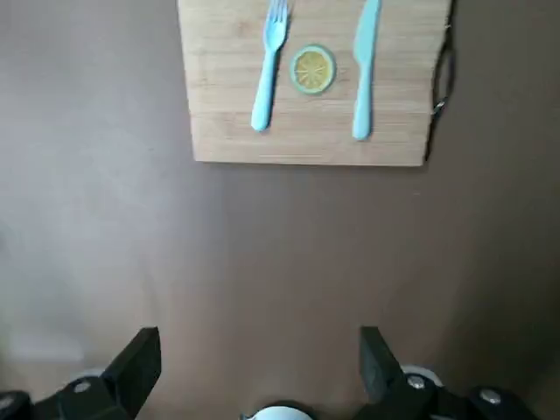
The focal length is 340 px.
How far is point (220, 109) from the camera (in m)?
0.48
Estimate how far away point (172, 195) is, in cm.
55.4
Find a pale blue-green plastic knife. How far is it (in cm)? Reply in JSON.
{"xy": [364, 65], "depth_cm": 43.7}
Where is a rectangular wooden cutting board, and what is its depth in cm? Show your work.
Position in the image: (227, 132)
Endpoints: (185, 83), (437, 83)
Size in pixels = 437 - 185 = 252 px
Real size ≈ 34.1 cm
Distance = focal length × real size / size in pixels = 340 × 34.1 / 252 = 46.0 cm
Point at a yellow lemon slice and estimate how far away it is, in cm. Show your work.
Position in the image: (312, 68)
Endpoints: (313, 45), (313, 94)
Size in pixels = 94 - 45 = 49 px
Real size ≈ 6.1 cm
Distance = focal length × real size / size in pixels = 340 × 6.1 / 49 = 42.3 cm
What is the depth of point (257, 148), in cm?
49.5
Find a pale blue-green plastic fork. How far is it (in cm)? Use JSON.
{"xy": [267, 62], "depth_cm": 44.4}
